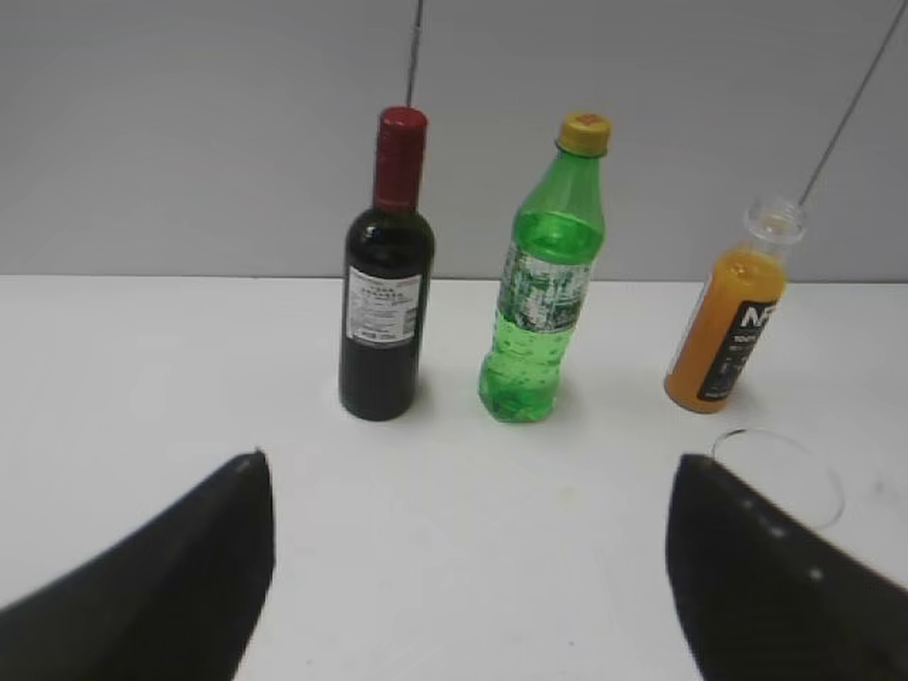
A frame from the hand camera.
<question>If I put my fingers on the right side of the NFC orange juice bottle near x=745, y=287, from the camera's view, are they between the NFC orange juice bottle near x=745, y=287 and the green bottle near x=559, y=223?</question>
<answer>No</answer>
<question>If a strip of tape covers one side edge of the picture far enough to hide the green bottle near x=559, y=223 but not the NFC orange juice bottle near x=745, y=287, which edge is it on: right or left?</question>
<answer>Left</answer>
